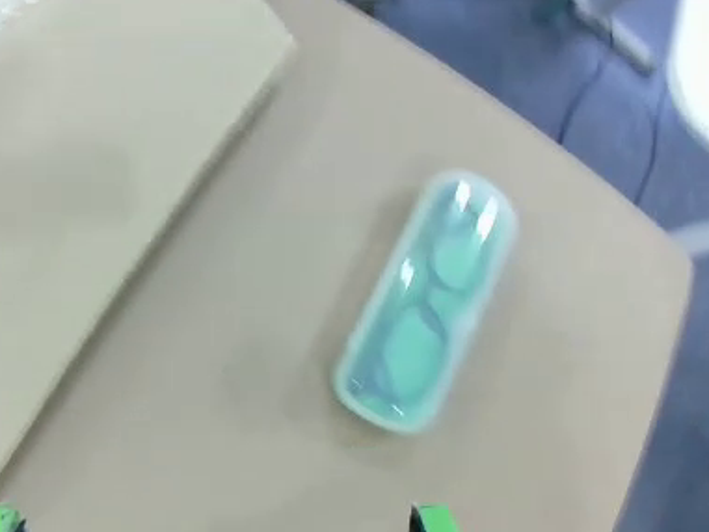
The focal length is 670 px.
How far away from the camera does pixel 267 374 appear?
35.9 cm

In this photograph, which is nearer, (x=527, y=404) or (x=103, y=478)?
(x=103, y=478)

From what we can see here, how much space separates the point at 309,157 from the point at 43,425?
0.695 feet

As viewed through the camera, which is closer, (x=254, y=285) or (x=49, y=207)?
(x=49, y=207)

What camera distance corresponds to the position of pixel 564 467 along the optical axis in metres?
0.414

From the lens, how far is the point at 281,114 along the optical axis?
394 millimetres

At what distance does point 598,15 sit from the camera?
5.542 ft

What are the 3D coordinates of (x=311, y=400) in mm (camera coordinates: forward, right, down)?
(365, -23, 74)

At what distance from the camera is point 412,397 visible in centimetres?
37.0

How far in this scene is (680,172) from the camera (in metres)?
1.713

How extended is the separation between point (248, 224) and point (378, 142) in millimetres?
99

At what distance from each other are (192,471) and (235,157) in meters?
0.176

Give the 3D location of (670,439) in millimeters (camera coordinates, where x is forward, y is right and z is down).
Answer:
(1514, 794, 405)

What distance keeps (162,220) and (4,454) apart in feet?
0.459

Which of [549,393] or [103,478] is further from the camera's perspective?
[549,393]

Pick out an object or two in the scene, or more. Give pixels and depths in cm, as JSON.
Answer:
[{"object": "case", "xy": [428, 304], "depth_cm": 38.4}]

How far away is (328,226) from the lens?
1.277ft

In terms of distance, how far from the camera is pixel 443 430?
1.274ft
